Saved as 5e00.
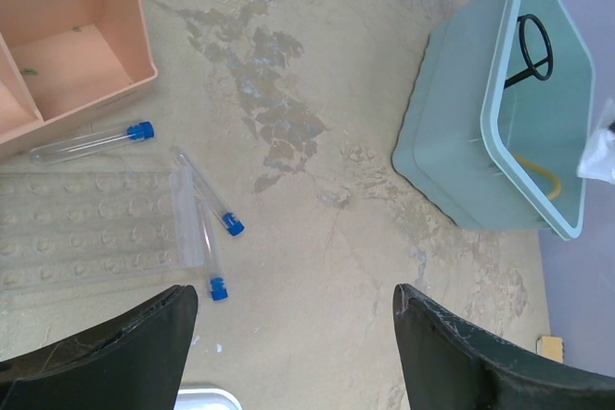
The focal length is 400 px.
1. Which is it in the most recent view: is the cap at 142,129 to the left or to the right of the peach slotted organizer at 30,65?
Right
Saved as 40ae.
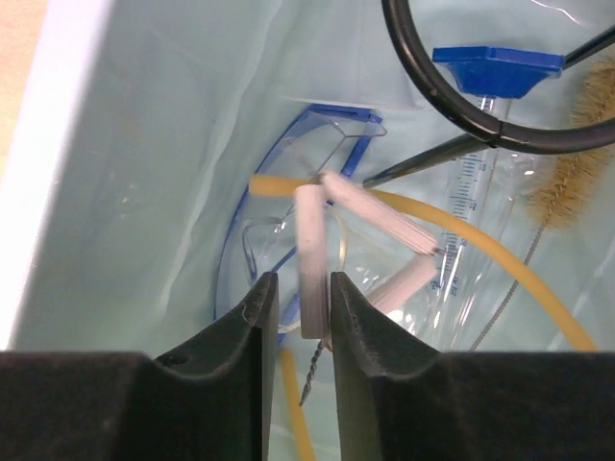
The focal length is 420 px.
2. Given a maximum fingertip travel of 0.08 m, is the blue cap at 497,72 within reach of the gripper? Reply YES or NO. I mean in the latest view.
NO
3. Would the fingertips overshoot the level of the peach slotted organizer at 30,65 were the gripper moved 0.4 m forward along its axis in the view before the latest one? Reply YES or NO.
YES
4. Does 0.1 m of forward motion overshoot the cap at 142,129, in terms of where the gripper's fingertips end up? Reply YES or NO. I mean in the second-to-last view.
NO
